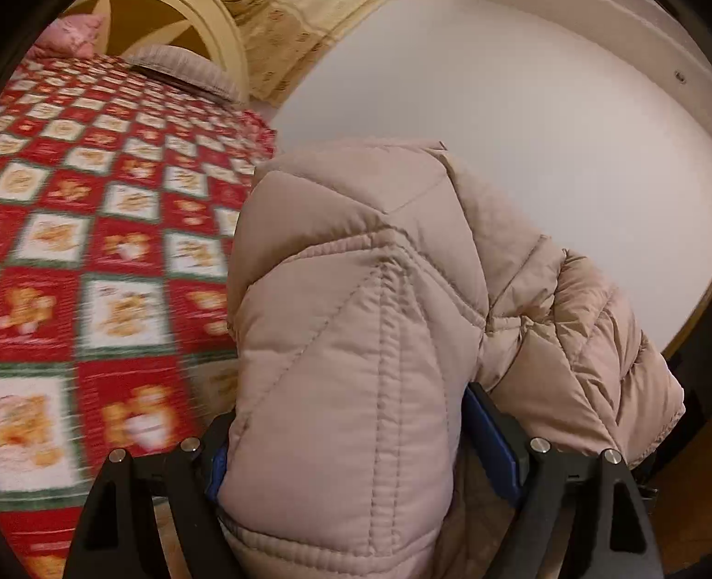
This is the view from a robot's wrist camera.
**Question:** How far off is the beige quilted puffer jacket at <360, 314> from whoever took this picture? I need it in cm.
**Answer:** About 7.8 cm

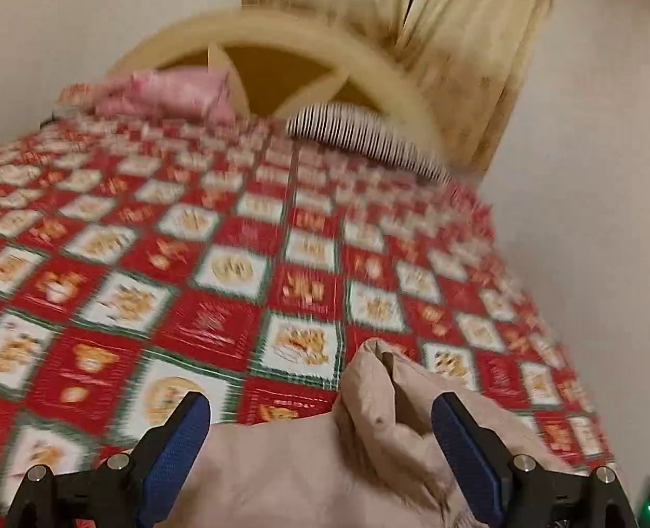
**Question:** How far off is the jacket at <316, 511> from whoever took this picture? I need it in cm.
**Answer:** About 15.7 cm

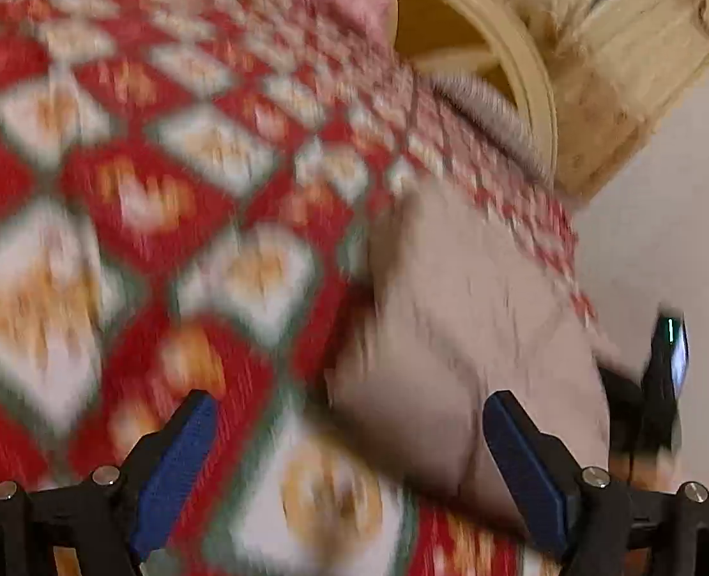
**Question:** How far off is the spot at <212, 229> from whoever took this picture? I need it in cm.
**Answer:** About 20.0 cm

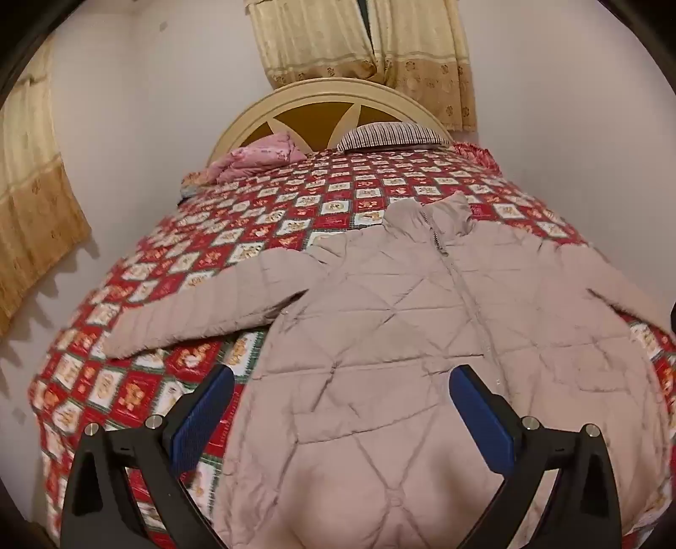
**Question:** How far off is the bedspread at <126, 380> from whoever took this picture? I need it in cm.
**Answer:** About 28.1 cm

